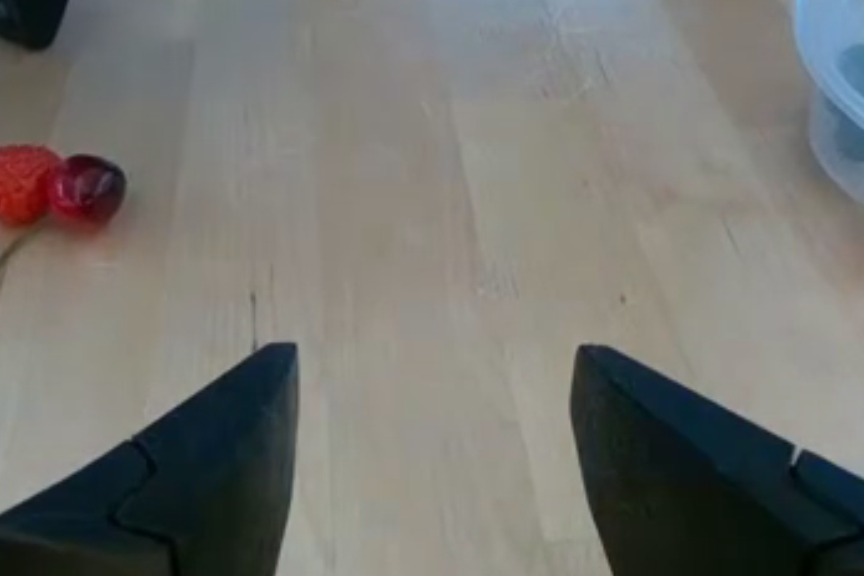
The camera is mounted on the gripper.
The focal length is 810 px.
Measured at the fingertips, my distance to the red raspberry located at (8,180) is 176 millimeters.
The camera depth at the red cherry located at (88,180) is 236 millimeters.
The horizontal offset in the image from the tool tip to the red cherry located at (88,180) is 93 millimeters left.
